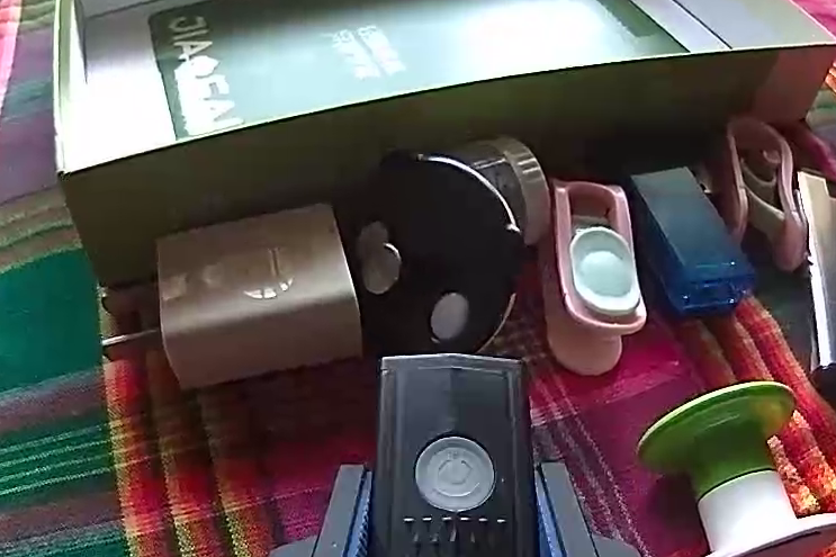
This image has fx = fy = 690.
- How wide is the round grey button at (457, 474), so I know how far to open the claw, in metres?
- ~0.013 metres
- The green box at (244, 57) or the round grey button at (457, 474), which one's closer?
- The round grey button
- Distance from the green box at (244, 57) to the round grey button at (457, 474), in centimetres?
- ~16.6 centimetres
